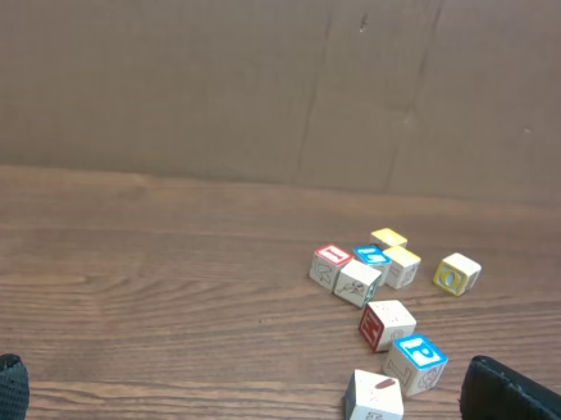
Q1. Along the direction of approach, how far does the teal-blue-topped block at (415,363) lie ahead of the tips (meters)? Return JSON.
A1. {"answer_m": 0.155}

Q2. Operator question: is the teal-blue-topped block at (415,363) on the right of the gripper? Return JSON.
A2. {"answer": true}

